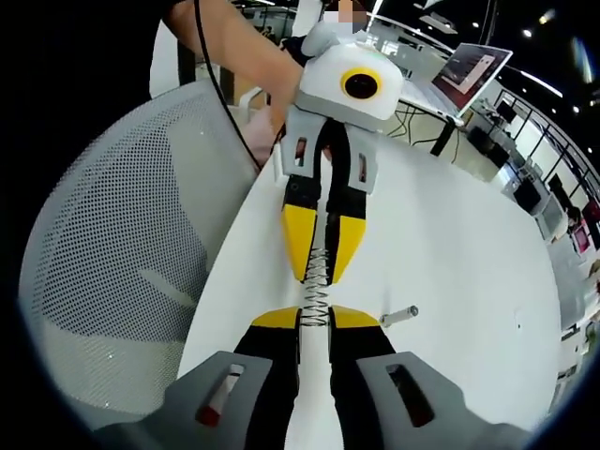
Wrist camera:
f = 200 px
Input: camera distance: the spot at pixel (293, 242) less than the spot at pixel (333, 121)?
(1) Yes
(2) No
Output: (1) Yes
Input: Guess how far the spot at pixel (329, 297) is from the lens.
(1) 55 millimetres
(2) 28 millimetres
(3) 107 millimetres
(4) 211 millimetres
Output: (4) 211 millimetres
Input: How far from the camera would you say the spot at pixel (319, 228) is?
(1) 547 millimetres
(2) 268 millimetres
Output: (2) 268 millimetres
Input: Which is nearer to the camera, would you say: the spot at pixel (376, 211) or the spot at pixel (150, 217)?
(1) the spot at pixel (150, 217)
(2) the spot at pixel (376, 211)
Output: (1) the spot at pixel (150, 217)
